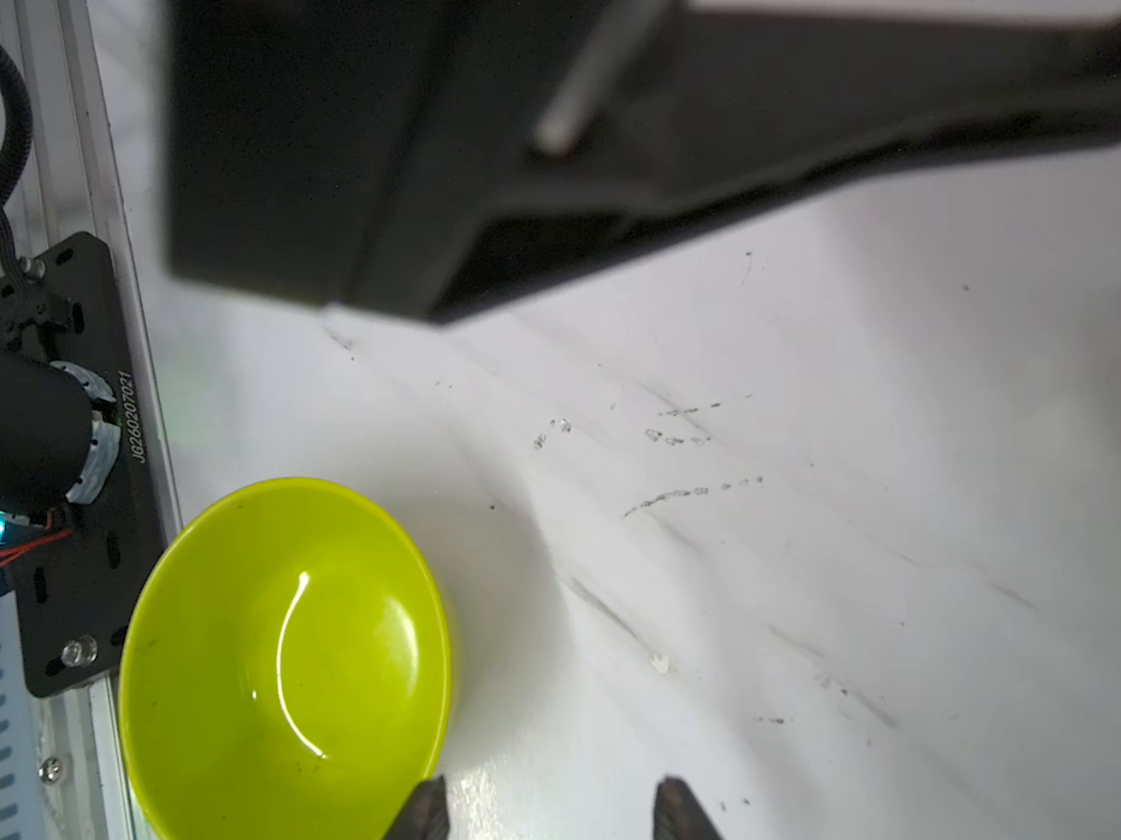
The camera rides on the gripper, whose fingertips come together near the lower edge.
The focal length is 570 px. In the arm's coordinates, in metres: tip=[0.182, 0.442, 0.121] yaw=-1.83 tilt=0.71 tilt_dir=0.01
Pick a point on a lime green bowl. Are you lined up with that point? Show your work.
Lime green bowl: pixel (285, 684)
Where the gripper would land if lowered vertically: (605, 710)
Offset right in the image ≈ -0.122 m
Offset up in the image ≈ 0.006 m
Image right, in the arm's axes = (cos(yaw), sin(yaw)) = (cos(-1.83), sin(-1.83)) = (-0.256, -0.967)
Image up, in the arm's axes = (-sin(yaw), cos(yaw)) = (0.967, -0.256)
Move = offset right × image right + offset up × image up = -0.122 × (-0.256, -0.967) + 0.006 × (0.967, -0.256) = (0.037, 0.116) m
Goal = tip + move = (0.182, 0.442) + (0.037, 0.116) = (0.219, 0.558) m
Length of the move = √(0.037² + 0.116²) = 0.122 m
Lined up (within 0.02 m)? 0.122 ≥ 0.02, so no
